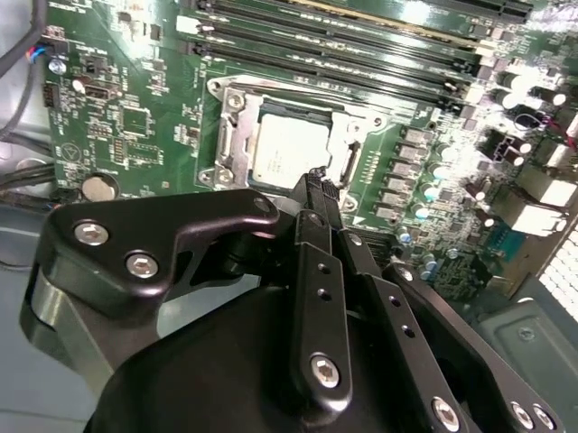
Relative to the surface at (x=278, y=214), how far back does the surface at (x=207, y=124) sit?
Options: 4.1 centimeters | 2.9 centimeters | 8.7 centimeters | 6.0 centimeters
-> 8.7 centimeters
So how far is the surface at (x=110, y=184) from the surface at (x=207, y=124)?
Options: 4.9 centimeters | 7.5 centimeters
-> 7.5 centimeters
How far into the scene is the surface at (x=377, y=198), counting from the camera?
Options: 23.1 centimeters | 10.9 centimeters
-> 23.1 centimeters
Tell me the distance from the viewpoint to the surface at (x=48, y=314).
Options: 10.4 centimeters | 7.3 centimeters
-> 7.3 centimeters
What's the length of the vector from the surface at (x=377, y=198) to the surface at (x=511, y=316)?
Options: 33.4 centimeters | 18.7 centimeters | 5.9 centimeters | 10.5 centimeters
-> 10.5 centimeters
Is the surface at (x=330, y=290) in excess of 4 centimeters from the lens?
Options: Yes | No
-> Yes
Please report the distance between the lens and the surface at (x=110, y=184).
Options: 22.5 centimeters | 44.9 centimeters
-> 22.5 centimeters
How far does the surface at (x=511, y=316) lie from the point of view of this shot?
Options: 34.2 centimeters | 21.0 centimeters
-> 21.0 centimeters
